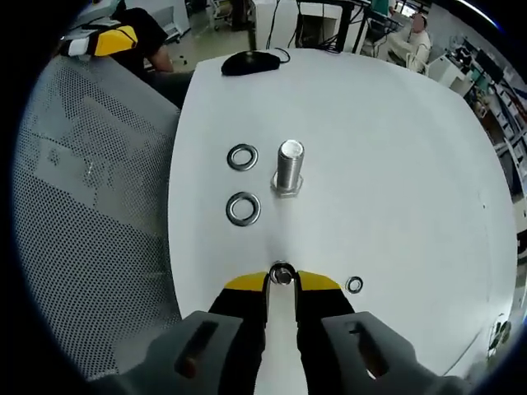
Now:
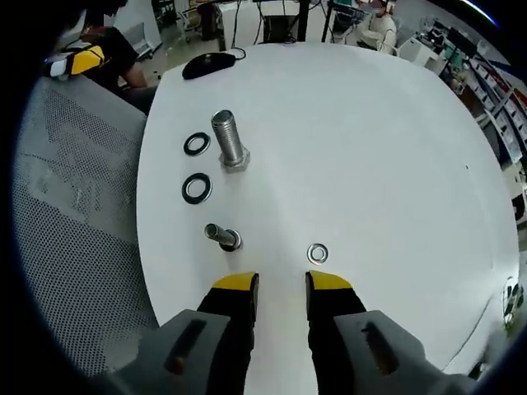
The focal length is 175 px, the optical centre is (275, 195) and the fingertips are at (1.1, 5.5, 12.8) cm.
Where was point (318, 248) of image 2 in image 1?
[355, 280]
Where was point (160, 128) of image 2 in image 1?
[198, 129]
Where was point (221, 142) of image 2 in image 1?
[282, 172]
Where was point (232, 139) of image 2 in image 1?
[295, 171]
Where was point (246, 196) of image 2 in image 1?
[295, 223]
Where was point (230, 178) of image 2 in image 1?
[280, 203]
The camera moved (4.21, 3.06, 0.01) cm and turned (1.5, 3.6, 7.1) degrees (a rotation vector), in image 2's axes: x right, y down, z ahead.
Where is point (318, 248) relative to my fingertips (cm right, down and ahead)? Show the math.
In image 1: (355, 280)
Lens distortion: too large to triangulate
Estimated depth ≈ 15.2 cm
Right of the camera ≈ 4.0 cm
Down from the camera ≈ 4.8 cm
From the fingertips = (right, down, depth) - fingertips = (4.0, 4.8, 15.2) - (1.1, 5.5, 12.8) = (2.9, -0.7, 2.4) cm
Is that point where the fingertips would close? no
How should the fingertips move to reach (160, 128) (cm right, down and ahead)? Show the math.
In image 1: (198, 129)
Lens distortion: too large to triangulate
Estimated depth ≈ 20.9 cm
Right of the camera ≈ -17.4 cm
Down from the camera ≈ -10.2 cm
From the fingertips = (right, down, depth) - fingertips = (-17.4, -10.2, 20.9) - (1.1, 5.5, 12.8) = (-18.5, -15.7, 8.1) cm
Is that point where the fingertips would close? no
